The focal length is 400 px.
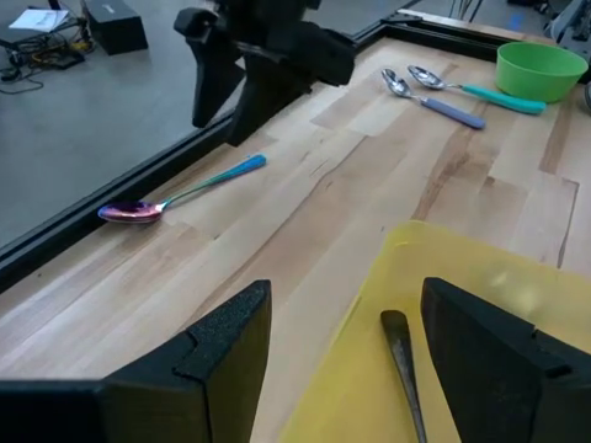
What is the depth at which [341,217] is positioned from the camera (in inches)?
14.72

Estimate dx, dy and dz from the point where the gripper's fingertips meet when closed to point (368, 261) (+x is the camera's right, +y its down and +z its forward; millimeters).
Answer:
(47, 14, 225)

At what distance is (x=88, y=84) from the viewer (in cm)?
268.8

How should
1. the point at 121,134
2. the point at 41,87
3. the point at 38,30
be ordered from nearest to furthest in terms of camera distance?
the point at 121,134 → the point at 41,87 → the point at 38,30

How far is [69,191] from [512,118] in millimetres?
1905

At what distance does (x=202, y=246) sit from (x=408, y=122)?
0.31 meters

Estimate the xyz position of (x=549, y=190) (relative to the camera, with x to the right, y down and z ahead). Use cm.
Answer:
(26.6, -3.3, 40.3)

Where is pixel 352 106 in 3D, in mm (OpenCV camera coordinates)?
(77, -154, 534)

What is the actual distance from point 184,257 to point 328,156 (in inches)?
7.77

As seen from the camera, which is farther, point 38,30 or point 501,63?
point 38,30

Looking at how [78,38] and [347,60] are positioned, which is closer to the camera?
[347,60]

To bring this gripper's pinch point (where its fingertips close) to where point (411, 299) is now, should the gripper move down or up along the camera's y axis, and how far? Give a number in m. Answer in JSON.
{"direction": "down", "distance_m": 0.041}

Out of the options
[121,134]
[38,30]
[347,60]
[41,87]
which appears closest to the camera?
[347,60]

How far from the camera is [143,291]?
31.4cm

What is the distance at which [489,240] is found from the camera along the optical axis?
352 mm

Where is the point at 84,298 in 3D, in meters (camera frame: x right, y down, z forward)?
(-0.161, 0.059, 0.310)

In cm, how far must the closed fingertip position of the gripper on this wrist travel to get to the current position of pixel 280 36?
22.4

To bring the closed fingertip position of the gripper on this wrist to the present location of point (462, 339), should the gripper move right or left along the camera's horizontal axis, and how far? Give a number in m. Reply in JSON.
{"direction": "right", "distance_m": 0.020}

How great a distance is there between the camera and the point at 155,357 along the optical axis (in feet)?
0.22

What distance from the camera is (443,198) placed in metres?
0.39

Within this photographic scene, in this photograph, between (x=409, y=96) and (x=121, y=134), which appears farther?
(x=121, y=134)

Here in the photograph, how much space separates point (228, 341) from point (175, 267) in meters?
0.28

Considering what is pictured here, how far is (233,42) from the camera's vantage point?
1.195 feet

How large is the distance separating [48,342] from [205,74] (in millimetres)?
249

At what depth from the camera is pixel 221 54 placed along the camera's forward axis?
1.193 feet

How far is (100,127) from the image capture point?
228.9cm

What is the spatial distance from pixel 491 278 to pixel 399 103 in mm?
312
